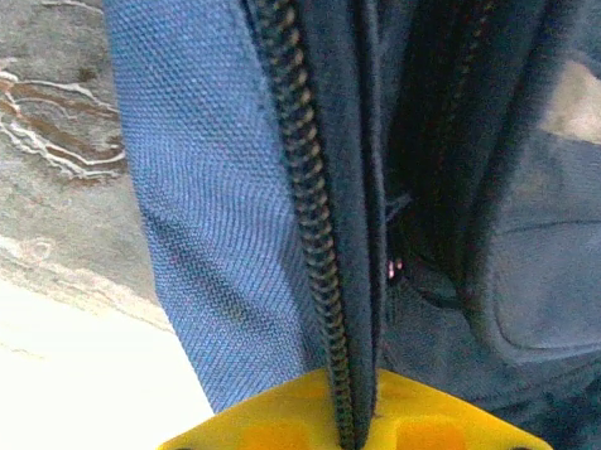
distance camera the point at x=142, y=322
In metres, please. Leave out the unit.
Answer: 0.120
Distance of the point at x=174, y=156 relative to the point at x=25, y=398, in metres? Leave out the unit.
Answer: 0.065
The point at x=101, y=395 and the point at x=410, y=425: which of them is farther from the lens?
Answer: point at x=101, y=395
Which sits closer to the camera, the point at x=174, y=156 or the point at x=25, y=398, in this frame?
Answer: point at x=174, y=156
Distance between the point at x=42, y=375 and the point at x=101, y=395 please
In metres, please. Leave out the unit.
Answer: 0.016
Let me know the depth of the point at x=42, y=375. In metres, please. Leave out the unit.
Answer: 0.108
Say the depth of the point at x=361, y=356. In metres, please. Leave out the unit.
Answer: 0.071
